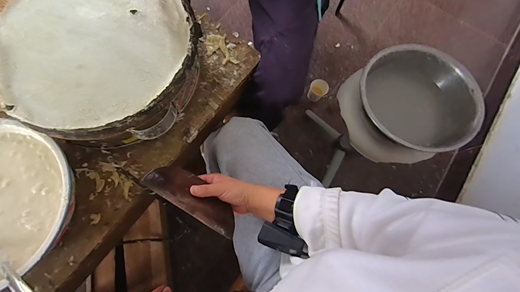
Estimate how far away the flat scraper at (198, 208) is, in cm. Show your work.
Opposite edges: (146, 175), (234, 230)
Physical size ≈ 18.2 cm
Size in the image = √((234 - 146)² + (230 - 175)²) = 104 px
Focal length ≈ 270 px
Depth = focal length · physical size / size in the image = 270 · 18.2 / 104 = 47.2 cm
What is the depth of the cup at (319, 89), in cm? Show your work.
Opposite edges: (317, 79), (317, 101)
Physical size ≈ 9.4 cm
Size in the image = 101 - 79 = 22 px
Depth = focal length · physical size / size in the image = 270 · 9.4 / 22 = 115.4 cm
